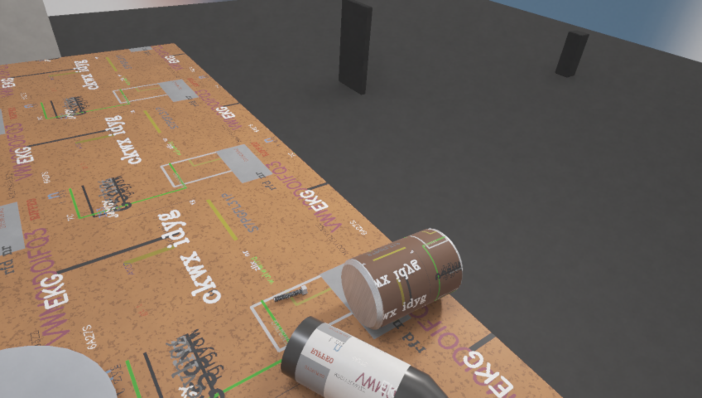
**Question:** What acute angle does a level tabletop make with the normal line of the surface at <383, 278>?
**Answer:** ~63 degrees.

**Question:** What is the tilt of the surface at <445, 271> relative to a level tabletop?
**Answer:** ~56 degrees.

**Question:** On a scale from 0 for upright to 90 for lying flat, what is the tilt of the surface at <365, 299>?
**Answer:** ~0 degrees.

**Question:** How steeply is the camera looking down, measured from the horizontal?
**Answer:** ~36 degrees.

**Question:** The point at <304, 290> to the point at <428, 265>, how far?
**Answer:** ~13.8 centimetres.

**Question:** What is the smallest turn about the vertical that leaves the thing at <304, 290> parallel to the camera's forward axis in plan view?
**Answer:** ~61 degrees.

